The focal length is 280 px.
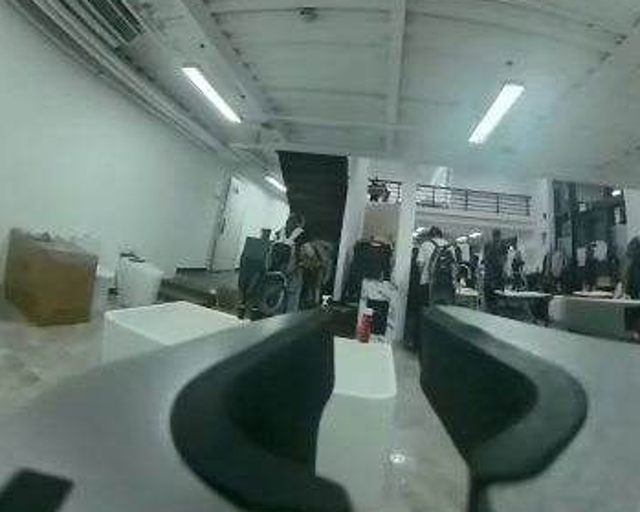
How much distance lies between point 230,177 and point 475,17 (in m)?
5.328

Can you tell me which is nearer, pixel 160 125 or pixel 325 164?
pixel 160 125

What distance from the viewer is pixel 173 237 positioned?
4.629 meters

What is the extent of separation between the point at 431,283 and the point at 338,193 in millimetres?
2628

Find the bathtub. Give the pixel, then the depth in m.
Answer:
(164, 327), 1.513 m

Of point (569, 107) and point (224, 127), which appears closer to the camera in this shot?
point (569, 107)

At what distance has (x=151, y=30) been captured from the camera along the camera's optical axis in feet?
6.361

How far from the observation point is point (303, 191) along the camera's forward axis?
5.416 metres

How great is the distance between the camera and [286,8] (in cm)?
166.5

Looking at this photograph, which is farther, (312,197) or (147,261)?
(312,197)

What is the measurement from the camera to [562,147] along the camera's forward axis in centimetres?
283.7

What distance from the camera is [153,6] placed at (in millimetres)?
1763

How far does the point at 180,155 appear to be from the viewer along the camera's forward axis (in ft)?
13.834

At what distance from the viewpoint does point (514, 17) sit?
3.851 ft

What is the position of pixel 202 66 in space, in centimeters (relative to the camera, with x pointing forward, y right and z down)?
(269.4, -147.5, -206.8)

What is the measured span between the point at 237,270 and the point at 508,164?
621.0 centimetres

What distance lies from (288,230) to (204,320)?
1.891 meters

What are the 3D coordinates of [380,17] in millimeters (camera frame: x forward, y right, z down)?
(1570, 398, -1804)
